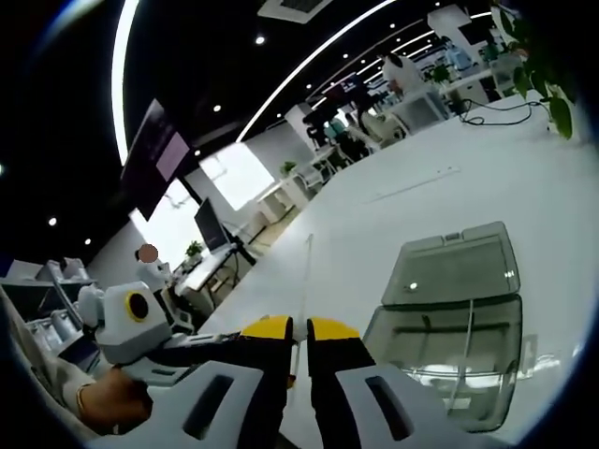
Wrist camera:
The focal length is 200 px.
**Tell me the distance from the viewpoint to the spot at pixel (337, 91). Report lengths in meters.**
2.205 m

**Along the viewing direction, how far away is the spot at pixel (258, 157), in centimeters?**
532.2 cm

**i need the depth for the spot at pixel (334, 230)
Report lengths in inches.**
21.9 in

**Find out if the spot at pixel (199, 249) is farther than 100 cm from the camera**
yes

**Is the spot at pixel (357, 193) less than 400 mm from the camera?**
no

